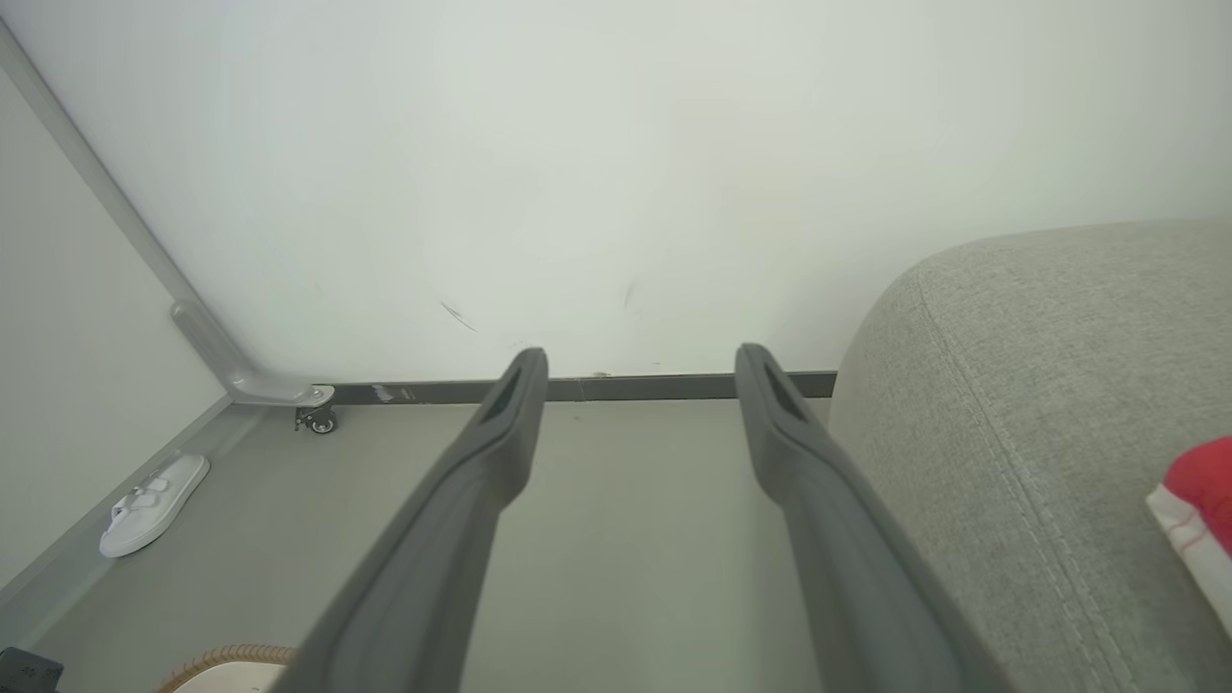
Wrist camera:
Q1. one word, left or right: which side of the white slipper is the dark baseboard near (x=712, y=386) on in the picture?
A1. Right

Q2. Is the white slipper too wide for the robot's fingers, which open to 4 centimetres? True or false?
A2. True

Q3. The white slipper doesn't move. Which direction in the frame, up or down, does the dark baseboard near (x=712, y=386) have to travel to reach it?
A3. Down

